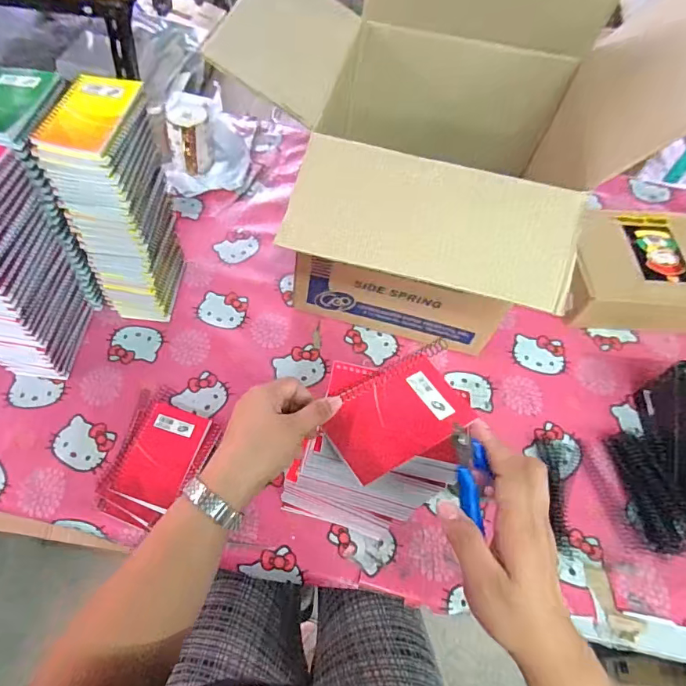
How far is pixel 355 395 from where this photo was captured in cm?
42.7

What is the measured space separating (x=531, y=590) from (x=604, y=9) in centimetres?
67.4

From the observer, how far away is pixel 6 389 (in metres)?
0.607

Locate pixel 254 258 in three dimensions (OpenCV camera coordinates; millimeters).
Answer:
(-163, -142, 834)

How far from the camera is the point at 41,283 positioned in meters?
0.564

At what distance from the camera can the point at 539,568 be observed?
0.310m

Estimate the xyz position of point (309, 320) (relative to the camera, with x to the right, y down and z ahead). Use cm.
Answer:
(-6.1, -3.0, 76.6)

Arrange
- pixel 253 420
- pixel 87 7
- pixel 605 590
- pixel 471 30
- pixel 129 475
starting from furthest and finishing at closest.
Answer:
1. pixel 87 7
2. pixel 471 30
3. pixel 605 590
4. pixel 129 475
5. pixel 253 420

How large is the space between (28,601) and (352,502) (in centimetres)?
104.5

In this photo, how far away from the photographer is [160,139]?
92.5 centimetres

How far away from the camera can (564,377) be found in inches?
30.50

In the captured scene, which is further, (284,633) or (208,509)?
(284,633)

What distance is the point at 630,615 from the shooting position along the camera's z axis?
0.569 m

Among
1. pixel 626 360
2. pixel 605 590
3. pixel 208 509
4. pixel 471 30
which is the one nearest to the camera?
pixel 208 509

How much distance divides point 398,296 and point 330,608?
44.7 cm

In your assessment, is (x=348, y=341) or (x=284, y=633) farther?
(x=348, y=341)

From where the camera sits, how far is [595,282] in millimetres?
794

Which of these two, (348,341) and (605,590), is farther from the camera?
(348,341)

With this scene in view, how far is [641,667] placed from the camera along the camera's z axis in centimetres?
106.2

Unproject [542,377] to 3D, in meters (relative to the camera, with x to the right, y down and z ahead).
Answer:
(0.298, 0.062, 0.771)

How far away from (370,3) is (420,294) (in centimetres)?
38.1

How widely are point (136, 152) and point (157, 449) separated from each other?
1.187ft

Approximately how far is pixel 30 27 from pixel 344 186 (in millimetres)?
1369
